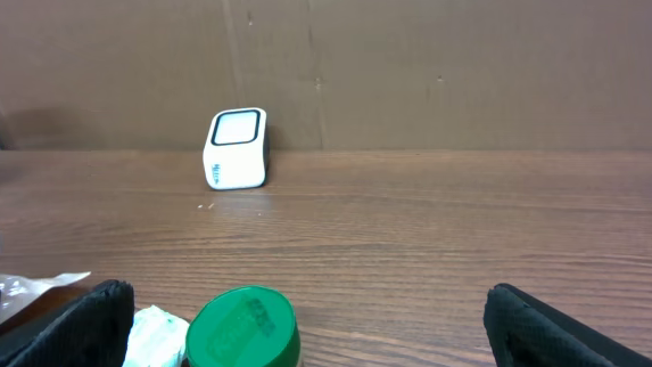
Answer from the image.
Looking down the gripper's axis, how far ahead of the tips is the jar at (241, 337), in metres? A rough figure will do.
about 0.08 metres
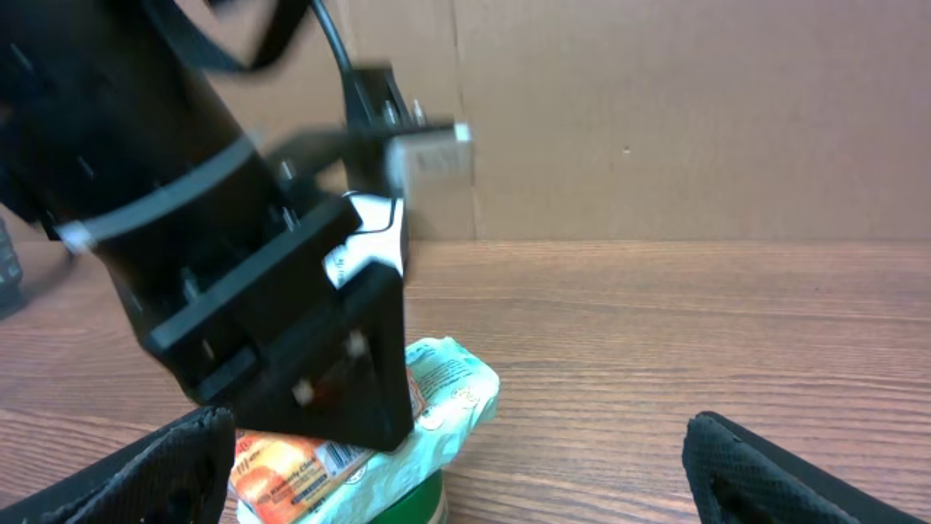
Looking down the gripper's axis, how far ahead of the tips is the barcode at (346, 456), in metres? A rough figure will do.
about 0.06 metres
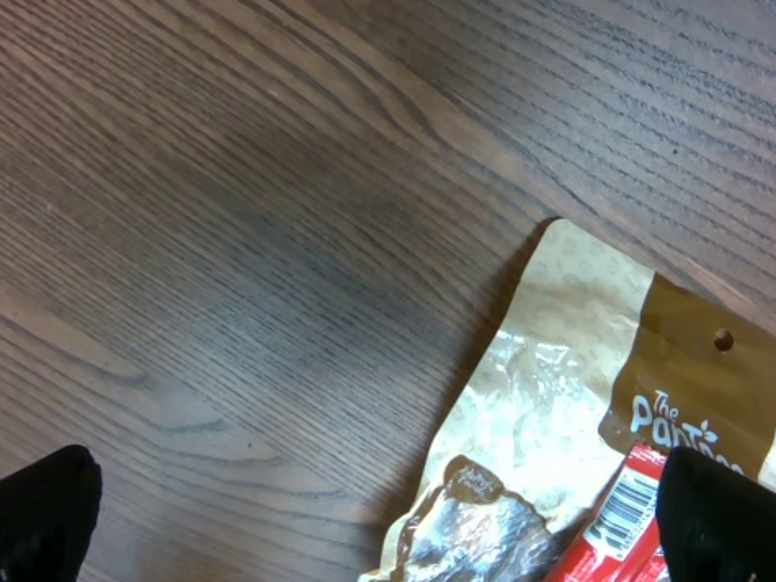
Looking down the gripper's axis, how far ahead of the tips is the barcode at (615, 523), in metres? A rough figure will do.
about 0.06 metres
